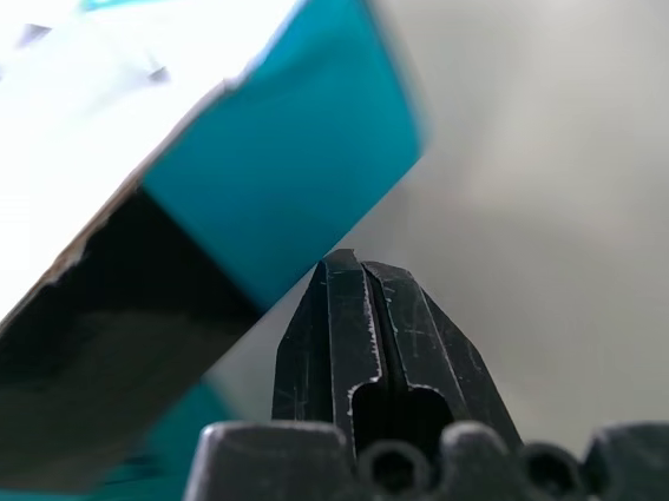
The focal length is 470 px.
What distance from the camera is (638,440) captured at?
50 mm

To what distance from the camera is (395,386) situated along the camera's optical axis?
0.204 ft

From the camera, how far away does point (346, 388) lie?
5.8 centimetres

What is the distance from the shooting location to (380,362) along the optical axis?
0.06 metres

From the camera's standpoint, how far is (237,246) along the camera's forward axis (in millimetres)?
75

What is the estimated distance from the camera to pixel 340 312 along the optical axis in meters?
0.07

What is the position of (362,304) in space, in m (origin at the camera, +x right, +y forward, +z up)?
(0.004, 0.070, -0.008)

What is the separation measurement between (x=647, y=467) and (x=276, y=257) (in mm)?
58

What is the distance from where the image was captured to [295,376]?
0.203 ft

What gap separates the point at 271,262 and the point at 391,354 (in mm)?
28

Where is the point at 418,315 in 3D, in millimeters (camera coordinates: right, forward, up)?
(13, 70, -10)

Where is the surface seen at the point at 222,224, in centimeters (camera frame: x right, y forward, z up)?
(-1.7, 7.2, 0.4)

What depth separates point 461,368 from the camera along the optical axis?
6.4 centimetres

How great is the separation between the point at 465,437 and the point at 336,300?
26 mm

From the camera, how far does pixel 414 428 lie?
0.06 metres

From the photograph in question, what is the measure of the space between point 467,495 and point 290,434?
0.062ft
